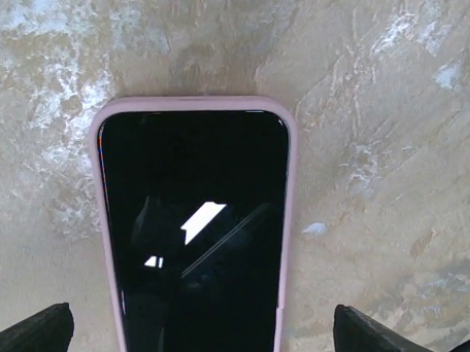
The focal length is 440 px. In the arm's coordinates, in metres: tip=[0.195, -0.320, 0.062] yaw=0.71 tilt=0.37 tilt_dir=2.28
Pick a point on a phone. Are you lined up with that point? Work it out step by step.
Phone: pixel (193, 250)
Going straight down, the gripper lands at: (206, 250)
Gap right in the image ~ -0.006 m
Gap up in the image ~ 0.000 m
Image right, in the arm's axes = (cos(yaw), sin(yaw)) = (cos(0.71), sin(0.71)) = (0.758, 0.652)
Image up, in the arm's axes = (-sin(yaw), cos(yaw)) = (-0.652, 0.758)
Move = gap right * image right + gap up * image up = -0.006 * (0.758, 0.652) + 0.000 * (-0.652, 0.758) = (-0.005, -0.004) m
Target = tip + move = (0.195, -0.320) + (-0.005, -0.004) = (0.190, -0.324) m
Distance to move = sqrt((-0.005)**2 + (-0.004)**2) = 0.006 m
Lined up (within 0.02 m)? 0.006 < 0.02, so yes
